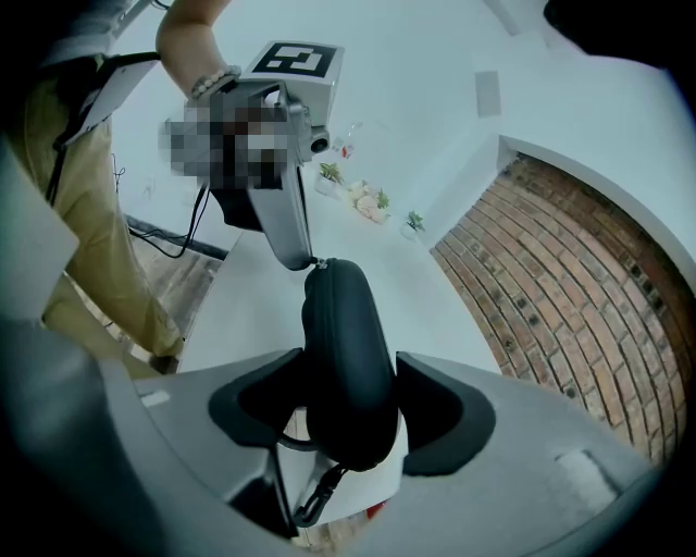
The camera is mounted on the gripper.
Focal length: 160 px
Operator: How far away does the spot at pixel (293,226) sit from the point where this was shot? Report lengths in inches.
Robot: The distance between the lens and the spot at pixel (293,226) is 3.7 inches.
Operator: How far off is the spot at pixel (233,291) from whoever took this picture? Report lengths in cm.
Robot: The spot at pixel (233,291) sits 13.2 centimeters from the camera.
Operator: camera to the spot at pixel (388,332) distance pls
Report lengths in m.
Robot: The spot at pixel (388,332) lies at roughly 0.210 meters from the camera.
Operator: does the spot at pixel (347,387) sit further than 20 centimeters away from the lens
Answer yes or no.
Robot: No
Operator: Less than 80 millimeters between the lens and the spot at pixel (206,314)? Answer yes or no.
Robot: No
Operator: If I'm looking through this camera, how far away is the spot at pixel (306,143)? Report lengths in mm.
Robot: The spot at pixel (306,143) sits 126 millimeters from the camera.
